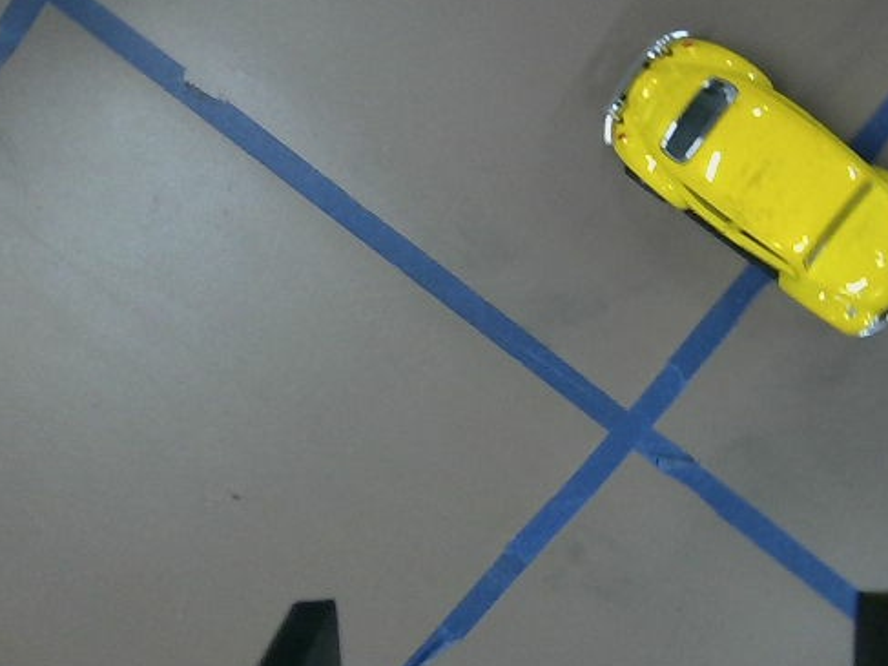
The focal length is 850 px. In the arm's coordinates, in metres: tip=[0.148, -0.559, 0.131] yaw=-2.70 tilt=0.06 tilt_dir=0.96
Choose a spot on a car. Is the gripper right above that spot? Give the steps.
Car: pixel (701, 130)
Going straight down, the gripper lands at: (583, 418)
Error right in the image ≈ 0.034 m
Error up in the image ≈ 0.096 m
Image right, in the arm's axes = (cos(yaw), sin(yaw)) = (cos(-2.70), sin(-2.70)) = (-0.904, -0.427)
Image up, in the arm's axes = (-sin(yaw), cos(yaw)) = (0.427, -0.904)
Move = error right * image right + error up * image up = 0.034 * (-0.904, -0.427) + 0.096 * (0.427, -0.904) = (0.010, -0.101) m
New position = tip + move = (0.148, -0.559) + (0.010, -0.101) = (0.158, -0.660) m
Length of the move = sqrt(0.010^2 + (-0.101)^2) = 0.101 m
Lined up (within 0.02 m)? 0.101 >= 0.02, so no
